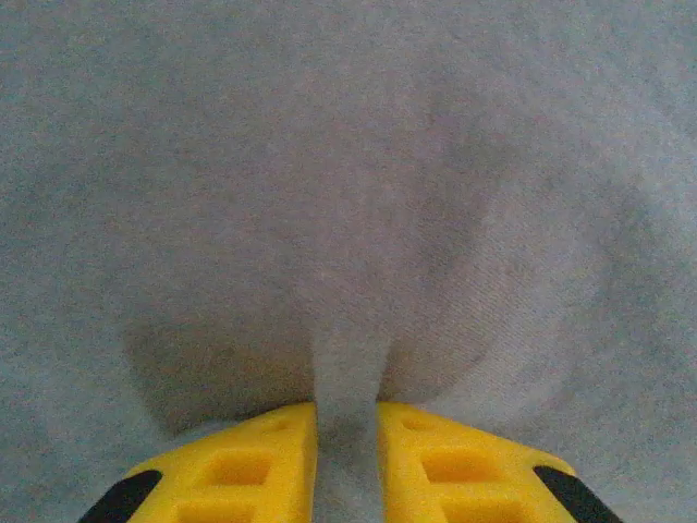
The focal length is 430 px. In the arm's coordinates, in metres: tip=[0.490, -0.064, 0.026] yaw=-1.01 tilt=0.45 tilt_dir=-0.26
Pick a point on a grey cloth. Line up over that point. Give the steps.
Grey cloth: at (263, 191)
Where the gripper would land: (343, 422)
Gap right in the image ≈ -0.015 m
Gap up in the image ≈ 0.051 m
Image right, in the arm's axes = (cos(yaw), sin(yaw)) = (cos(-1.01), sin(-1.01)) = (0.532, -0.847)
Image up, in the arm's axes = (-sin(yaw), cos(yaw)) = (0.847, 0.532)
Move = gap right × image right + gap up × image up = -0.015 × (0.532, -0.847) + 0.051 × (0.847, 0.532) = (0.035, 0.040) m
Goal = tip + move = (0.490, -0.064) + (0.035, 0.040) = (0.525, -0.024) m
Length of the move = √(0.035² + 0.040²) = 0.053 m
Lined up already (within 0.02 m)? 0.053 ≥ 0.02, so no
